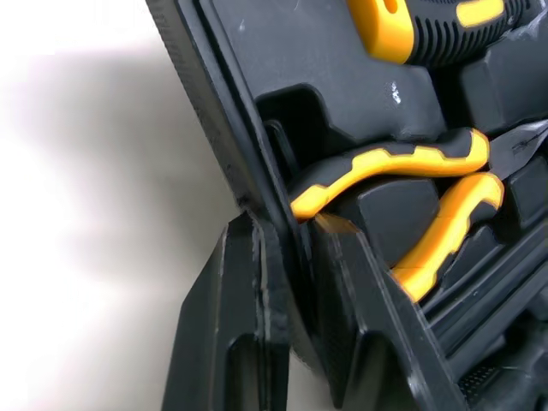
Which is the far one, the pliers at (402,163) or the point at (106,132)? The point at (106,132) is the more distant one.
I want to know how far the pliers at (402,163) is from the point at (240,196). That's roughly 5.4 centimetres.
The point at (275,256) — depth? Roughly 6.9 centimetres from the viewpoint.
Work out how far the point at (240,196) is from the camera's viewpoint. Approximately 9.0 centimetres.
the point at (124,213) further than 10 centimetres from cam yes
